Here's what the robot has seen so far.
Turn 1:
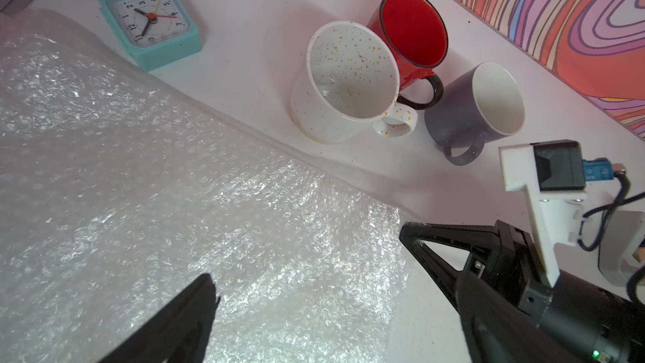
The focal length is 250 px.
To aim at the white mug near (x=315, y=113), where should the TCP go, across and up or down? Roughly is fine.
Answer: Left: 0.01 metres, then up: 0.02 metres.
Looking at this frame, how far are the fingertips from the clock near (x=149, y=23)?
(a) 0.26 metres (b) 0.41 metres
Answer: (a)
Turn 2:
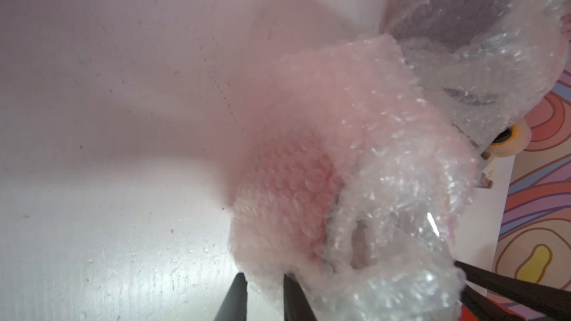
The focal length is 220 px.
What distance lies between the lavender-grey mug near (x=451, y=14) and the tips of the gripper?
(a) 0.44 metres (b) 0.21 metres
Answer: (b)
